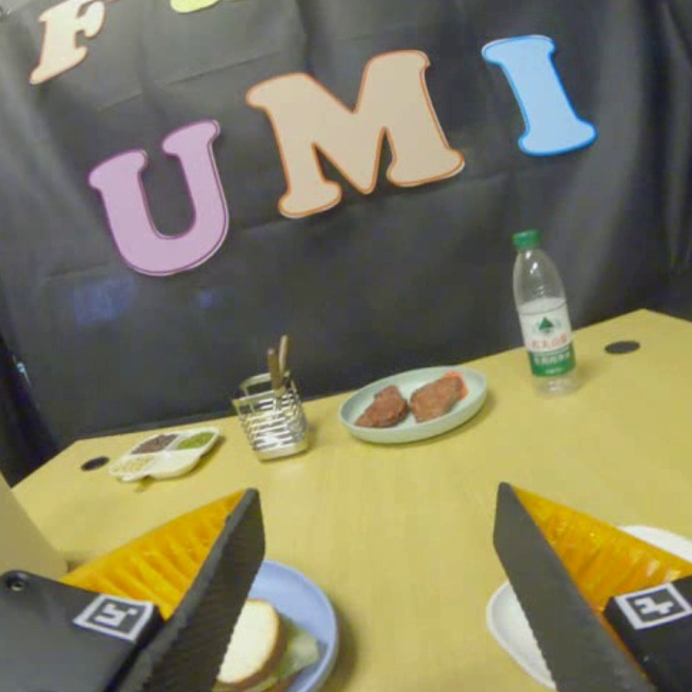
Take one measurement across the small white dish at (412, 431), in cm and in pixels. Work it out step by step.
True size ≈ 20.7 cm
Edge pixels: (343, 423), (486, 387)
Size in the image = √((486 − 343)² + (423 − 387)²) = 147 px
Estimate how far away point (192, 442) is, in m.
0.677
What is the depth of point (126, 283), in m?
0.888
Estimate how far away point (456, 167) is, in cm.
87.0
